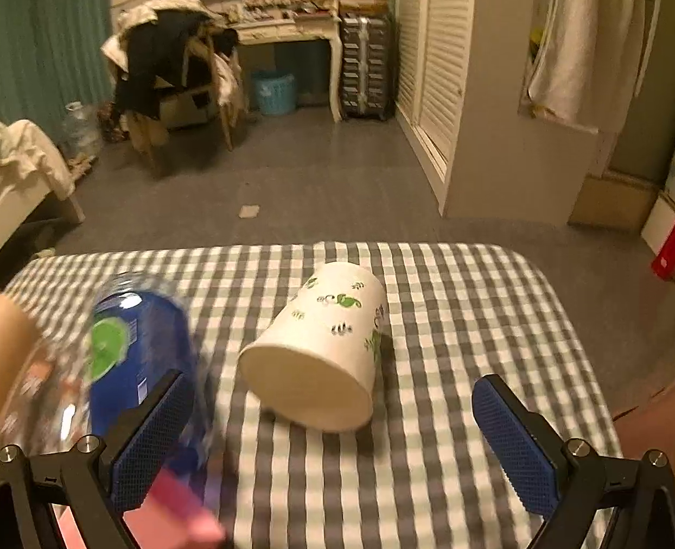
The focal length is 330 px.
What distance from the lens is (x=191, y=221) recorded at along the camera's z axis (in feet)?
4.111

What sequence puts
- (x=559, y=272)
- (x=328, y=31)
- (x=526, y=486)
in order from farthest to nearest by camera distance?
1. (x=328, y=31)
2. (x=559, y=272)
3. (x=526, y=486)

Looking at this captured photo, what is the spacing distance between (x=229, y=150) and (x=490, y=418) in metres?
1.962

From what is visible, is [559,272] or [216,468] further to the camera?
[559,272]

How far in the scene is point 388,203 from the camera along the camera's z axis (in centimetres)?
134.0

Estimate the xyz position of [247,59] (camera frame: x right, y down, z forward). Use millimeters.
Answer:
(-672, -1610, 2066)

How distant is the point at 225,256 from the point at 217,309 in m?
0.061

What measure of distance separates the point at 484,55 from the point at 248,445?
112.5cm

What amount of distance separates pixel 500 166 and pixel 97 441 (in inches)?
50.82

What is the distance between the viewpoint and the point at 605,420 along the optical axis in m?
0.167

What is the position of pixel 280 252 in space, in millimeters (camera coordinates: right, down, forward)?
(-50, -20, 291)

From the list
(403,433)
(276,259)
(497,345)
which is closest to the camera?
(403,433)

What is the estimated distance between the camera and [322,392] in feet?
0.506

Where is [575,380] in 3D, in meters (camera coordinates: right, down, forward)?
(0.178, 0.079, 0.194)

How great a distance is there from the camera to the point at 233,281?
26.8 centimetres

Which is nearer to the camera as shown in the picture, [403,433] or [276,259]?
[403,433]

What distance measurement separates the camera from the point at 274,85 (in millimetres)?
2044

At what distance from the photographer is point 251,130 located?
198.7cm

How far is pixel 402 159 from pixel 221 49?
1147 millimetres

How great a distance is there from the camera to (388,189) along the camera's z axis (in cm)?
142.0

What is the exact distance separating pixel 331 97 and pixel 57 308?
2117 millimetres

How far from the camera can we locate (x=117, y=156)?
1874mm

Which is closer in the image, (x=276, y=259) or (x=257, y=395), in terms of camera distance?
(x=257, y=395)
